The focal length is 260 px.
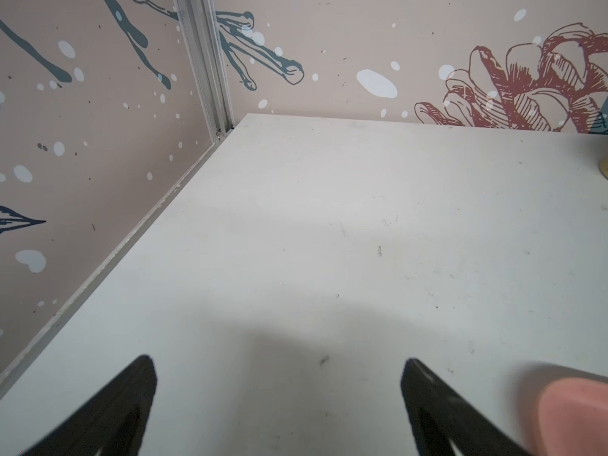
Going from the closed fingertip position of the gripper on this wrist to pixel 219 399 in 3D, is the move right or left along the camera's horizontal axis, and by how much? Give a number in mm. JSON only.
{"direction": "left", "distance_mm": 46}

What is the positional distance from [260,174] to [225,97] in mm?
210

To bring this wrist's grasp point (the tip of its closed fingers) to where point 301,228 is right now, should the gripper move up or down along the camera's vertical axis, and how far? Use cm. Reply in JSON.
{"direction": "up", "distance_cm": 4.8}

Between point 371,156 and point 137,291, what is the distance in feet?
0.995

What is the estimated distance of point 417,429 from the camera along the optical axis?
0.090 m

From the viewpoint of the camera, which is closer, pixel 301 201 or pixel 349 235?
pixel 349 235

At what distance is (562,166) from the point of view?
322 millimetres

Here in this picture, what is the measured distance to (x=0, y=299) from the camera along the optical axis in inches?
7.87

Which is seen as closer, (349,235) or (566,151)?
(349,235)

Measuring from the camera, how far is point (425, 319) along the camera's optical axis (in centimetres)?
19.8

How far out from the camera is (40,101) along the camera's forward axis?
0.207 metres

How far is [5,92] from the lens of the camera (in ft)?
0.600

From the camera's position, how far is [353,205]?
0.927 feet

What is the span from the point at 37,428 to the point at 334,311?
20.7 cm

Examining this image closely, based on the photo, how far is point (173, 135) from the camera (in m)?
0.376

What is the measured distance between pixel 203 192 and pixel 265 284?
5.96 inches

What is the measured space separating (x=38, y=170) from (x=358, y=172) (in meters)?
0.332

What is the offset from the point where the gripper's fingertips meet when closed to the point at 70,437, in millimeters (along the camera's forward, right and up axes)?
(-39, -47, 1)

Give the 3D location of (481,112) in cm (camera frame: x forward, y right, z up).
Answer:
(39.3, 25.4, 15.7)

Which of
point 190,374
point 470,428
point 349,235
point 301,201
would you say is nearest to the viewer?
point 470,428

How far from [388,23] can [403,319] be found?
14.06 inches

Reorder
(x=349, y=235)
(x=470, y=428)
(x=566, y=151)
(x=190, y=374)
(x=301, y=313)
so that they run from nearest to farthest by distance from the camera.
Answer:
1. (x=470, y=428)
2. (x=190, y=374)
3. (x=301, y=313)
4. (x=349, y=235)
5. (x=566, y=151)

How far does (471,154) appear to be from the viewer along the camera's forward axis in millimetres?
343

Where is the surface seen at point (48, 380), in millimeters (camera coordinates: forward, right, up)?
(165, -180, -100)

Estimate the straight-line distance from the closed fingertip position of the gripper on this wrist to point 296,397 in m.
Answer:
0.085

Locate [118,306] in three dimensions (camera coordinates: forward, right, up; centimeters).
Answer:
(20.2, -15.6, -6.2)

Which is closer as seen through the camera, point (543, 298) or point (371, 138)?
point (543, 298)
